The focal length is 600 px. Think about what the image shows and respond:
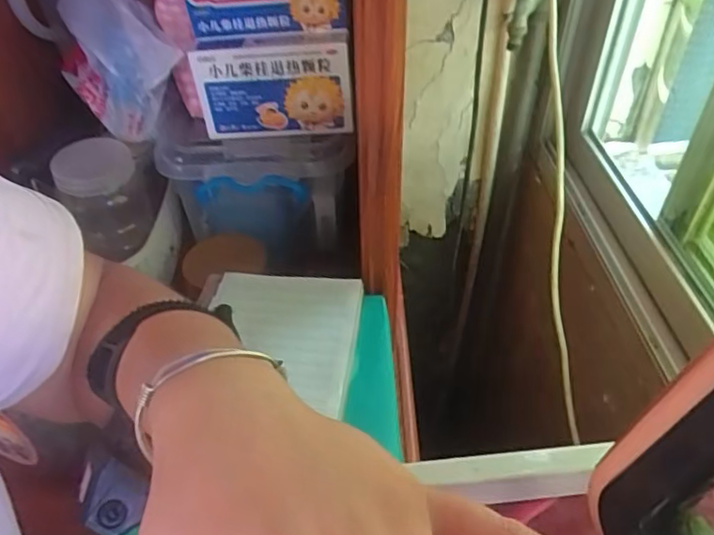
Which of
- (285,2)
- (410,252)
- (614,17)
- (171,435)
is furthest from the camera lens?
(410,252)

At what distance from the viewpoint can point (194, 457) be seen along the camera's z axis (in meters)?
0.185

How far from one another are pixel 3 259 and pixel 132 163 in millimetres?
347

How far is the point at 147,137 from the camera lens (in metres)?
0.607

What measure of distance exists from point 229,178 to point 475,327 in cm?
62.0

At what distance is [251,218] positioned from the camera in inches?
26.08

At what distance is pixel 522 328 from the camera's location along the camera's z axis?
99.0cm

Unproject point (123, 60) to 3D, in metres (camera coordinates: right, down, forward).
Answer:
(-0.213, -0.189, 0.551)

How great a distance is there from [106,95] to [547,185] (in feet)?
1.940

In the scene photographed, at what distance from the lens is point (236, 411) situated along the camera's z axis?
19.4 cm

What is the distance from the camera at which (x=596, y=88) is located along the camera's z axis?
0.756m

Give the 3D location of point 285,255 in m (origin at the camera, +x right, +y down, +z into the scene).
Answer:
(-0.082, -0.013, 0.686)

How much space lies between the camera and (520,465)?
0.212 m

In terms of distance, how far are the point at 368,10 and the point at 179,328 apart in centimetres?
26.1

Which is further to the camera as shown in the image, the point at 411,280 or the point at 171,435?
the point at 411,280

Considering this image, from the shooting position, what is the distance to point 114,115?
579 mm

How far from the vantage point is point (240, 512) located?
166mm

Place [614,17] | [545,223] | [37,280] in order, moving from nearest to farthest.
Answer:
1. [37,280]
2. [614,17]
3. [545,223]

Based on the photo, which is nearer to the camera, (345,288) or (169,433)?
(169,433)

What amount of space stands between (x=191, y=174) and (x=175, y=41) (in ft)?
0.412

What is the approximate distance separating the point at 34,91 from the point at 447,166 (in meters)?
0.550

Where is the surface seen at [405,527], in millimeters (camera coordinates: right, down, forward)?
(13, 72, 168)

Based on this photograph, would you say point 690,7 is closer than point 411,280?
Yes
